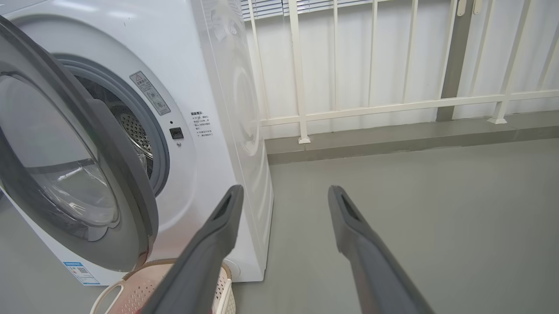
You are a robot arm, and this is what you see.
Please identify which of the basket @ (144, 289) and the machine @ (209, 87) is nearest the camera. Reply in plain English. The machine, I think.
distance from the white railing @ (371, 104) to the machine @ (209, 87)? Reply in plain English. Just about 115.3 cm.
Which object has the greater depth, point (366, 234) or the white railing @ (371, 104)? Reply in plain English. Looks like the white railing @ (371, 104).
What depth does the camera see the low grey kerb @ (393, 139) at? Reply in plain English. The camera is 119.9 cm from the low grey kerb @ (393, 139).
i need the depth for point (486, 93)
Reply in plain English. 121.4 cm from the camera.
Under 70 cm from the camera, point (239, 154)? yes
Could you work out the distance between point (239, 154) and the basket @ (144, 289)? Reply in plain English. Just about 43.4 cm.
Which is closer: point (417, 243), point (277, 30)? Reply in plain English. I'd say point (417, 243).
